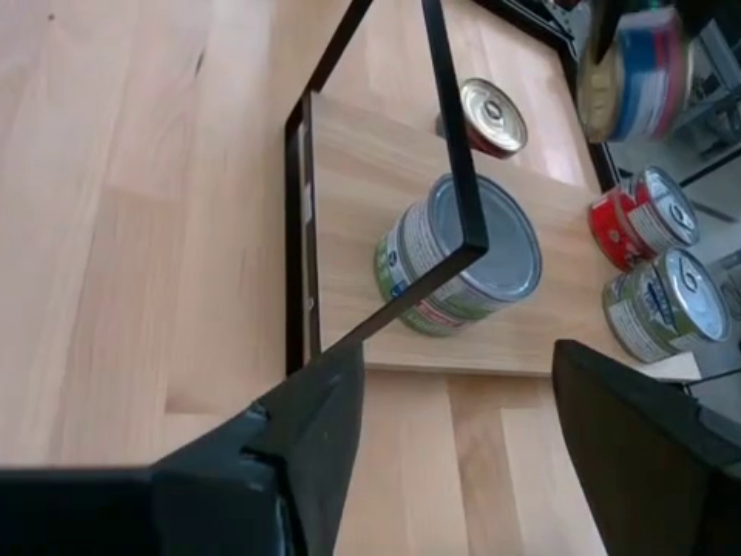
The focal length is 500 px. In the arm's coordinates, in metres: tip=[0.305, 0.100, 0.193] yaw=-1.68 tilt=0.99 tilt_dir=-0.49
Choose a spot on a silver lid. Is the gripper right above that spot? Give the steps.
Silver lid: at (697, 292)
Spot straight below the gripper: (241, 481)
Offset right in the picture ≈ 0.329 m
Offset up in the picture ≈ 0.164 m
Picture right, in the arm's axes = (cos(yaw), sin(yaw)) = (cos(-1.68), sin(-1.68)) = (-0.109, -0.994)
Picture up, in the arm's axes = (-sin(yaw), cos(yaw)) = (0.994, -0.109)
Move = offset right × picture right + offset up × picture up = 0.329 × (-0.109, -0.994) + 0.164 × (0.994, -0.109) = (0.127, -0.345) m
New position = tip + move = (0.305, 0.100) + (0.127, -0.345) = (0.432, -0.245) m
Distance to move = √(0.127² + (-0.345)²) = 0.368 m
Lined up (within 0.02 m)? 0.368 ≥ 0.02, so no
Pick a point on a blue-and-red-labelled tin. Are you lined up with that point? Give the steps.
Blue-and-red-labelled tin: at (635, 87)
Spot straight below the gripper: (241, 481)
Offset right in the picture ≈ 0.159 m
Offset up in the picture ≈ 0.218 m
Picture right, in the arm's axes = (cos(yaw), sin(yaw)) = (cos(-1.68), sin(-1.68)) = (-0.109, -0.994)
Picture up, in the arm's axes = (-sin(yaw), cos(yaw)) = (0.994, -0.109)
Move = offset right × picture right + offset up × picture up = 0.159 × (-0.109, -0.994) + 0.218 × (0.994, -0.109) = (0.199, -0.182) m
New position = tip + move = (0.305, 0.100) + (0.199, -0.182) = (0.504, -0.082) m
Distance to move = √(0.199² + (-0.182)²) = 0.270 m
Lined up (within 0.02 m)? 0.270 ≥ 0.02, so no
